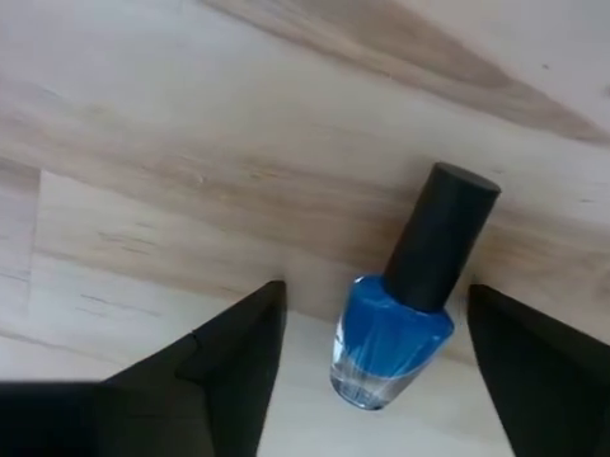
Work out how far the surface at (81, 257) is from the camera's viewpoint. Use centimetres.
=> 11.0 centimetres.
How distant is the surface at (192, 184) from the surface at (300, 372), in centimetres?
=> Best guess: 5.9 centimetres.
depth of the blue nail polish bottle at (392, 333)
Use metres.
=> Roughly 0.092 metres from the viewpoint.
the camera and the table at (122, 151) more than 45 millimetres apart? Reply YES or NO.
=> YES.
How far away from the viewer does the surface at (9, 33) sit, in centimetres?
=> About 9.3 centimetres.
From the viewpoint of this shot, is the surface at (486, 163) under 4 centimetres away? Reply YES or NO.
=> NO.
